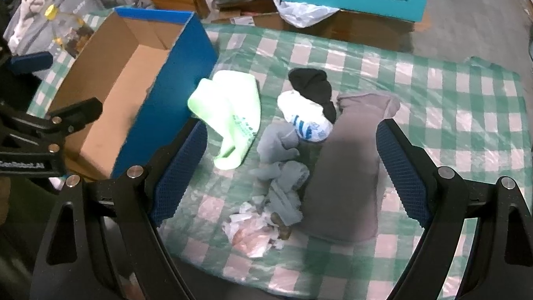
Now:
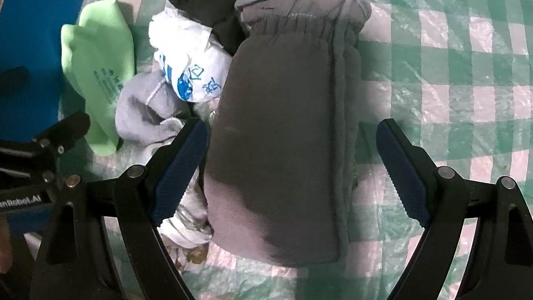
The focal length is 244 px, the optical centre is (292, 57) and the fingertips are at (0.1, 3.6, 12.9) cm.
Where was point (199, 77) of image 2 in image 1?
[317, 128]
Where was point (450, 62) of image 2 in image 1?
[442, 136]
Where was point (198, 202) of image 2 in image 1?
[297, 197]
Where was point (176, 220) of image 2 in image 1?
[287, 205]
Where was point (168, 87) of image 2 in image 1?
[296, 131]
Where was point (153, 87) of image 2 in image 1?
[289, 130]
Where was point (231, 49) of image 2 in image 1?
[329, 118]
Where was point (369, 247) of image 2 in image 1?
[390, 238]
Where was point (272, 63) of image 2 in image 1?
[355, 126]
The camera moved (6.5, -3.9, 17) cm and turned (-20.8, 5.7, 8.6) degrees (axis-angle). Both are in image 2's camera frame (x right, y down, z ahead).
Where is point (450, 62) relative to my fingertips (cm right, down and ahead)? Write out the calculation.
Match in image 1: (442, 136)
Lens distortion: too large to triangulate
Depth ≈ 19.3 cm
Right of the camera ≈ 14.7 cm
Down from the camera ≈ 0.4 cm
Offset = (right, down, depth) - fingertips = (14.7, 0.4, 19.3) - (0.1, 3.6, 12.9) = (14.6, -3.2, 6.4) cm
Between the fingers? no
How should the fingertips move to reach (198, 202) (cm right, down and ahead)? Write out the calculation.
Match in image 1: (297, 197)
Lens distortion: large, but it has little effect on this depth
With the camera's turn undone = (297, 197) rotated by (20.8, -5.7, -8.6) degrees = (286, 96)
Parallax in y = 96 - 202 = -106 px
Pixels from centre = 96 - 57 = 39 px
Depth = (focal length * move down - pixels from centre * move ahead) / parallax = (244 * (-3.9) - 39 * 17) / (-106) = (-951.6 - 663) / (-106) = -1614.6 / (-106) = 15.2 cm
Right of the camera ≈ -7.2 cm
Down from the camera ≈ 11.0 cm
Offset = (right, down, depth) - fingertips = (-7.2, 11.0, 15.2) - (0.1, 3.6, 12.9) = (-7.3, 7.4, 2.3) cm
Between the fingers? no
